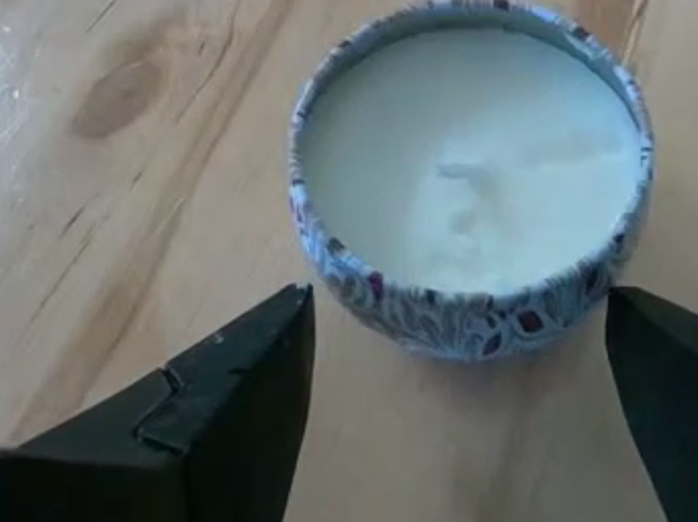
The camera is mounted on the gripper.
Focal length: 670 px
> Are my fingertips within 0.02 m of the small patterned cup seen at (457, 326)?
yes
